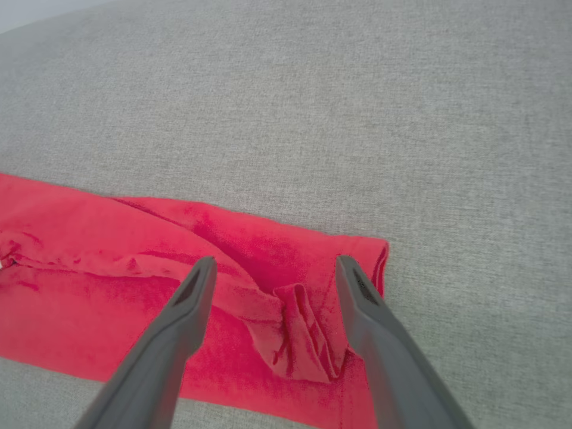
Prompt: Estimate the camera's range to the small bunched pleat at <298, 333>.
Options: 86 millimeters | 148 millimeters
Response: 148 millimeters

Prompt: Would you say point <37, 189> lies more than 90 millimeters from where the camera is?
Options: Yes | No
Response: Yes

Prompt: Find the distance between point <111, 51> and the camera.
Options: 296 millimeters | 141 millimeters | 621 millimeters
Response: 296 millimeters

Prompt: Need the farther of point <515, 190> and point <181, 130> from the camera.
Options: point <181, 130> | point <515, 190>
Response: point <181, 130>

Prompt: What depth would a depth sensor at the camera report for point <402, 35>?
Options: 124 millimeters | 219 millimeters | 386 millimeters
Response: 219 millimeters

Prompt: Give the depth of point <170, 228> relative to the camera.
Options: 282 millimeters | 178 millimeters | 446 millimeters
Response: 178 millimeters

